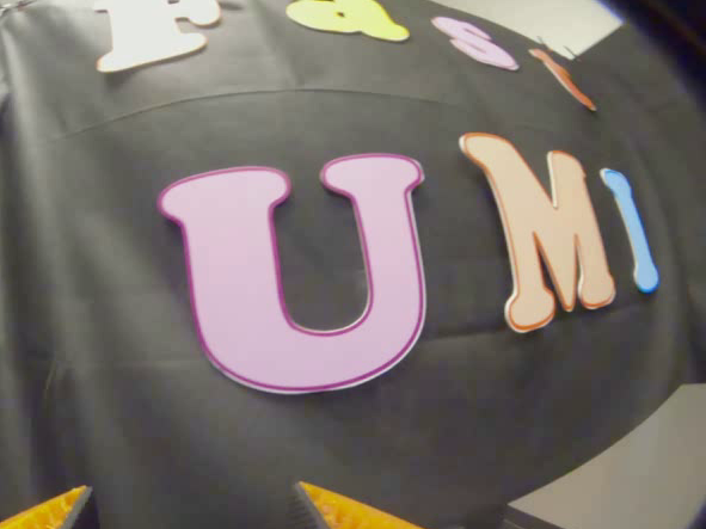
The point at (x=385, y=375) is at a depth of 43 cm.
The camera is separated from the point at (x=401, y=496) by 40 cm.
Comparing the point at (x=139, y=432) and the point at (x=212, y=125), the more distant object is the point at (x=212, y=125).
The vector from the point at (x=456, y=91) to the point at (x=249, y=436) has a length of 65 cm.
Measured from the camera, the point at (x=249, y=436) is 37 cm away.
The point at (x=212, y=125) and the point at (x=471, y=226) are 35 cm apart.
